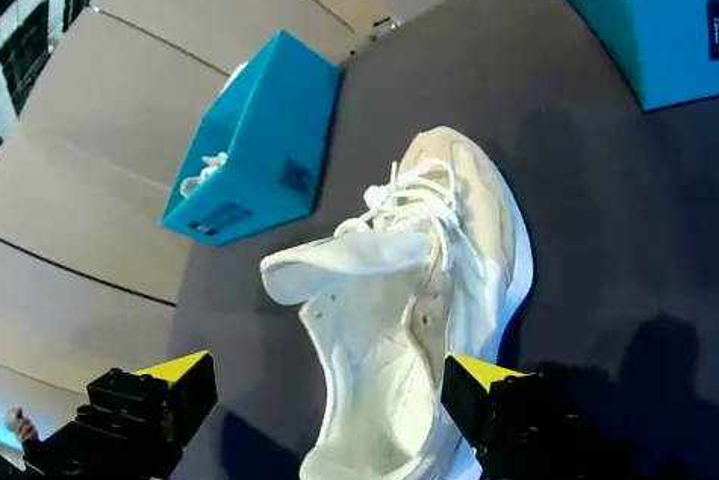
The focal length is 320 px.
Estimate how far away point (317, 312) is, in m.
0.188
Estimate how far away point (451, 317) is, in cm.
14.9
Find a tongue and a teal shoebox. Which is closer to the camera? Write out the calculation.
Tongue: pixel (283, 270), depth ≈ 14.3 cm
Teal shoebox: pixel (270, 118), depth ≈ 40.8 cm
Depths: 14.3 < 40.8
Closer: tongue
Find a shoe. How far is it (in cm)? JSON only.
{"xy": [424, 277], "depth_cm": 15.0}
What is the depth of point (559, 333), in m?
0.168
